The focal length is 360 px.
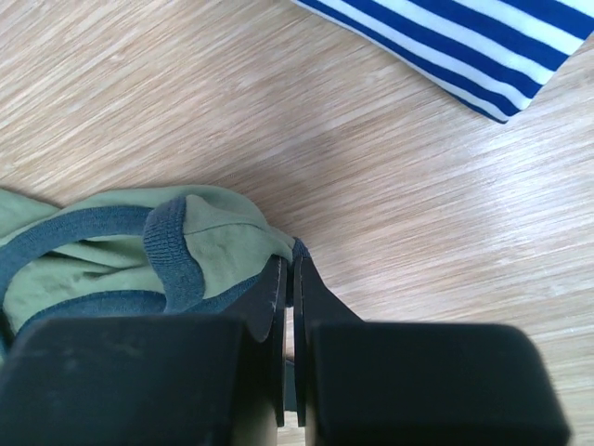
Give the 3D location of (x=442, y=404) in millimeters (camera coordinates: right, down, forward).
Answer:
(12, 15, 30)

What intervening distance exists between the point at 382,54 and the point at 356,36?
0.01 meters

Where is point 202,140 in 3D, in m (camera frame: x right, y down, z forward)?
(-0.048, -0.041, 0.181)

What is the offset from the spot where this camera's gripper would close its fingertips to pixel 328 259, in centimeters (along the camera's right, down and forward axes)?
(1.8, 0.1, 3.5)

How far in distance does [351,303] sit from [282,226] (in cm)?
5.4

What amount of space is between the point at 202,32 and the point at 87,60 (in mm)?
66

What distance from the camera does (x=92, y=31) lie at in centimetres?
17.7

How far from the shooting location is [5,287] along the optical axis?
0.762 ft

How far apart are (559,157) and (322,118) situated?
9.9 cm

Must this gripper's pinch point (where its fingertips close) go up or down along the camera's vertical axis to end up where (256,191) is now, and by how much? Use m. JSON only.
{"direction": "up", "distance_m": 0.033}

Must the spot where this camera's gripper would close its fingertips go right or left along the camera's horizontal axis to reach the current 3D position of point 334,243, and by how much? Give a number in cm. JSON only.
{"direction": "right", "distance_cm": 2.1}

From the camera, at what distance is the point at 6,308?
24.4 cm

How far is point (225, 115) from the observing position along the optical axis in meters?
0.17

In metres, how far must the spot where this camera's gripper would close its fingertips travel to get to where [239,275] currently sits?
0.03

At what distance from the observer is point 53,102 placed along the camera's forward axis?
0.20 meters

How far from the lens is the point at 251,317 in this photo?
0.279ft

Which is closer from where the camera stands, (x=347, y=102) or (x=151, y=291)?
(x=347, y=102)

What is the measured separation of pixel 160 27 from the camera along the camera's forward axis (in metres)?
0.17

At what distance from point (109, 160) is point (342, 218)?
13.0 cm

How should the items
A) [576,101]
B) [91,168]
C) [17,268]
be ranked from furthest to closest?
[17,268]
[91,168]
[576,101]

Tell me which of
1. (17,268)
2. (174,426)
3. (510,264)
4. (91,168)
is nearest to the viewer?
(174,426)

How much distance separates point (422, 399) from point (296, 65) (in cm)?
15.4

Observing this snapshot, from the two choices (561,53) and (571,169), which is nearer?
(561,53)

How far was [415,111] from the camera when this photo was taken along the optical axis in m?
0.15

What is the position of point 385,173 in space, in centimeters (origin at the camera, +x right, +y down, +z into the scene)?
(4.0, -2.2, 16.5)

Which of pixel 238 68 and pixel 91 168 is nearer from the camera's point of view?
pixel 238 68

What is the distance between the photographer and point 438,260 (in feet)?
0.56
